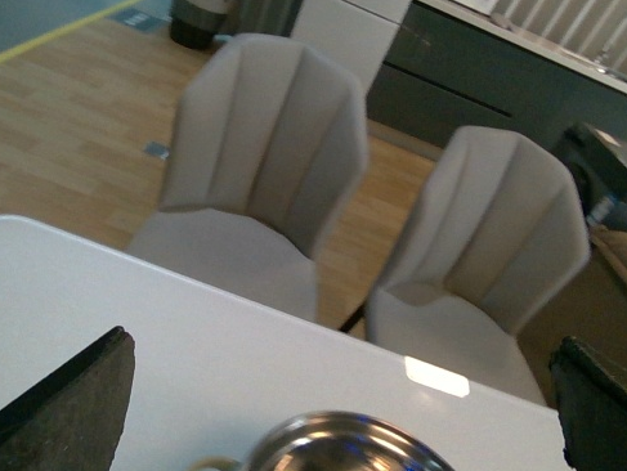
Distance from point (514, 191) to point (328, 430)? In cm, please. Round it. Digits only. 109
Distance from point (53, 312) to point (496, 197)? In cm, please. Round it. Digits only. 112
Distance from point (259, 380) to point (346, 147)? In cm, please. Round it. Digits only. 73
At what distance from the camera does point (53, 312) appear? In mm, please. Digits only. 598
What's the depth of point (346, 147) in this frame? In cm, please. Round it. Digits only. 124
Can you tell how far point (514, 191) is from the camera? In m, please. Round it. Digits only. 1.36
